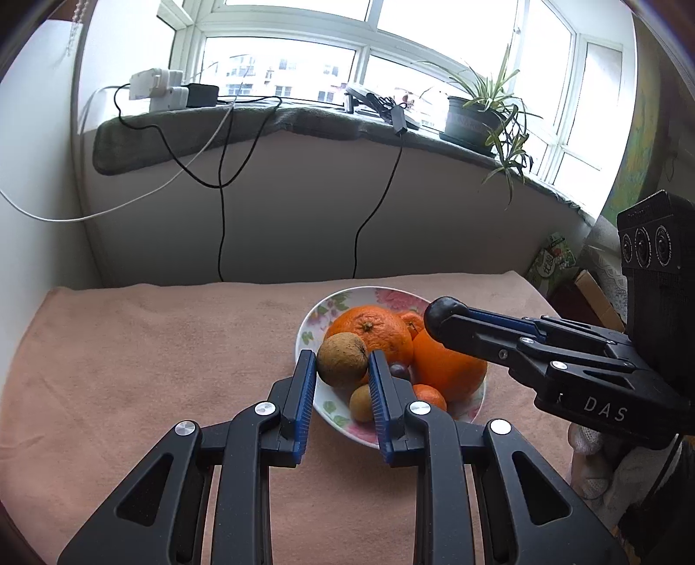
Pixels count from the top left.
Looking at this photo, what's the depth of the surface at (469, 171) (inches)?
About 17.9 in.
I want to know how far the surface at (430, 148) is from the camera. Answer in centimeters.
The camera is 40.1 cm from the surface at (430, 148).
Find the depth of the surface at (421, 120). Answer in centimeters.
Approximately 101.6 cm.
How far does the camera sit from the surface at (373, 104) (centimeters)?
42.2 cm from the camera.
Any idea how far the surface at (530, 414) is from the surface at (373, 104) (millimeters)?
Approximately 554 mm.
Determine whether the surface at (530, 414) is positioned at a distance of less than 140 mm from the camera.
nope
